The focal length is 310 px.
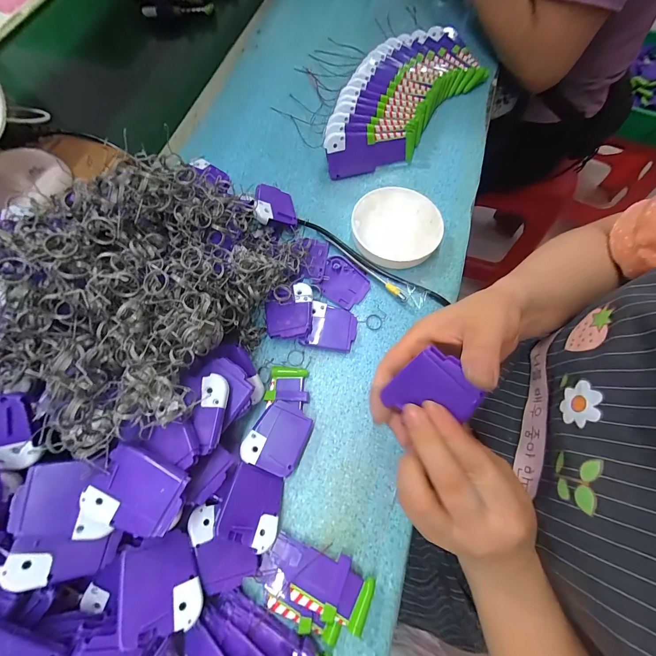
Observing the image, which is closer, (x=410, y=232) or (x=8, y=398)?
(x=8, y=398)

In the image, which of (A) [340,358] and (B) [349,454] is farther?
(A) [340,358]

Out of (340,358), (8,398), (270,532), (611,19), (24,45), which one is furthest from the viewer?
(24,45)

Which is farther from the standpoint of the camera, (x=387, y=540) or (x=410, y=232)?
(x=410, y=232)

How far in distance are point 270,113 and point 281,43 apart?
6.12 inches

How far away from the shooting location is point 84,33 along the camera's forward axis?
26.68 inches

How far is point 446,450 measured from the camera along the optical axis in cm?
18.7

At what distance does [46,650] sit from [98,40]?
3.368 feet

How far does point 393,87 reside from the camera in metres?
0.43

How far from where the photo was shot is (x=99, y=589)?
0.773 ft

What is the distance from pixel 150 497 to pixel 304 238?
308 millimetres

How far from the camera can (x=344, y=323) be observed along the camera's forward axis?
13.47 inches

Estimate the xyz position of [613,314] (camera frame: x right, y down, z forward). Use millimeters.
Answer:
(214, -10, 232)

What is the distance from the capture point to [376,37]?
0.54 meters

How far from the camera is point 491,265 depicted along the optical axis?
996 mm

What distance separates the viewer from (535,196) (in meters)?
0.77

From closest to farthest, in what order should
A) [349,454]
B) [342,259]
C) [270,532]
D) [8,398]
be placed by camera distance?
[8,398], [270,532], [349,454], [342,259]

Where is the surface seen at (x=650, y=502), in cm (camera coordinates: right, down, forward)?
(18.8, 10.2, 18.1)

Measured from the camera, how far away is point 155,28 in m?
0.58

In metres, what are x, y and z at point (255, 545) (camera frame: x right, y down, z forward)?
(-0.059, 0.176, 0.252)

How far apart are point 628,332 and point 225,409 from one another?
30.0cm

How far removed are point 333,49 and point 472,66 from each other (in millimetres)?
228

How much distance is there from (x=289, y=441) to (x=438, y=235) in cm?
28.2
